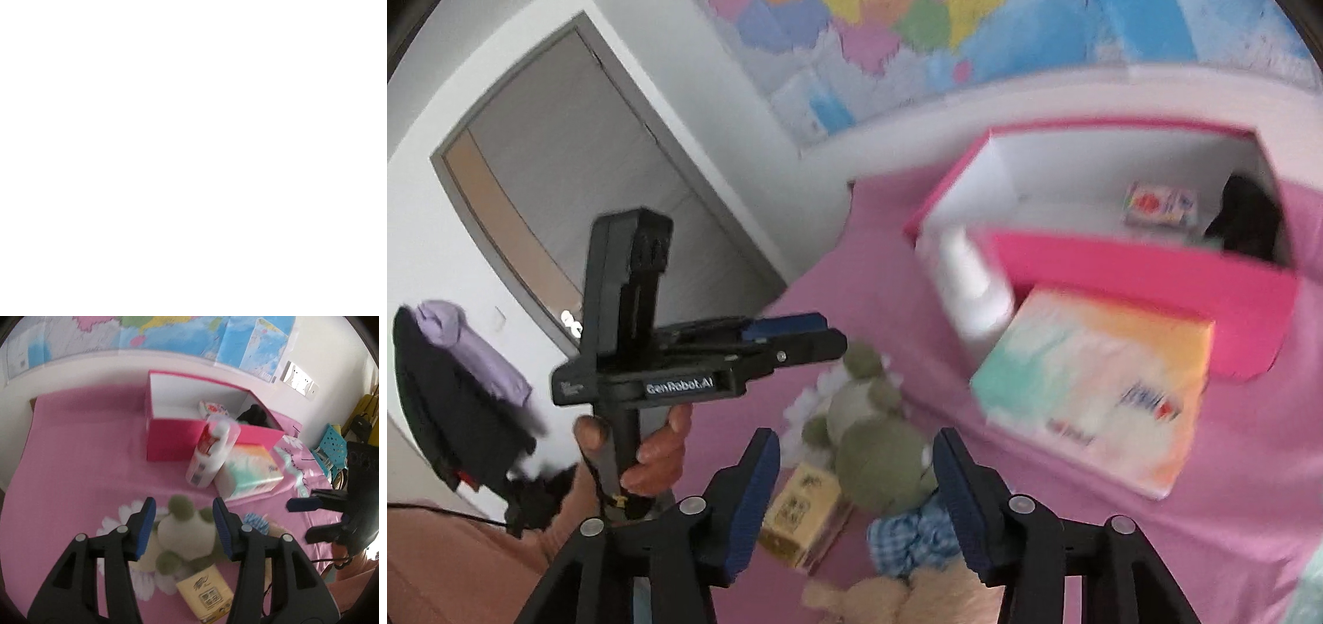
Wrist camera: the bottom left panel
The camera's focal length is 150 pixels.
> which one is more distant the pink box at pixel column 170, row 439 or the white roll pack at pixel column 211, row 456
pink box
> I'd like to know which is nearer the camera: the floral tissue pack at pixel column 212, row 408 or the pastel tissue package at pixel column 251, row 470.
pastel tissue package
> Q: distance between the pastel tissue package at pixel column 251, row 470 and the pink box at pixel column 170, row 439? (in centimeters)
13.1
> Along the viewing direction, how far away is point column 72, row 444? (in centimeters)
22.5
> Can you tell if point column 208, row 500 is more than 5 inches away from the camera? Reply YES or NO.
YES
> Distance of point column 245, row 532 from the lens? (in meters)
0.072
